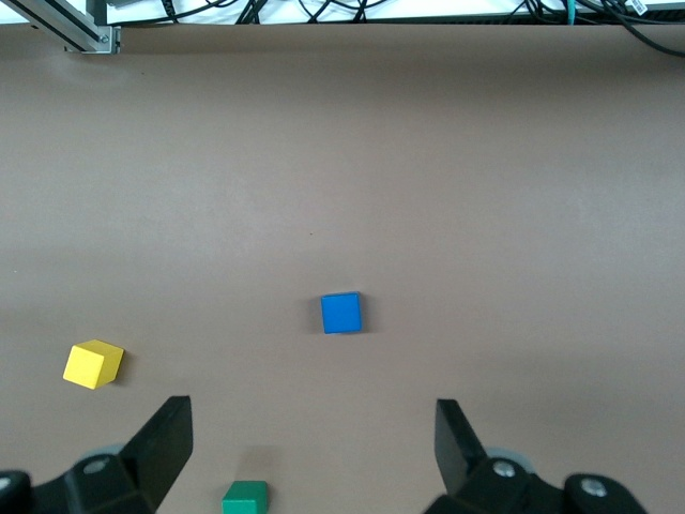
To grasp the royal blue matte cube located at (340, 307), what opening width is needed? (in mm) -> 50
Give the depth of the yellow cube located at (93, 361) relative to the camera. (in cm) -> 57.2
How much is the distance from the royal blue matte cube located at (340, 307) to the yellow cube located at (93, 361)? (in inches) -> 13.9
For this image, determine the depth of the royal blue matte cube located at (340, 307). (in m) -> 0.549
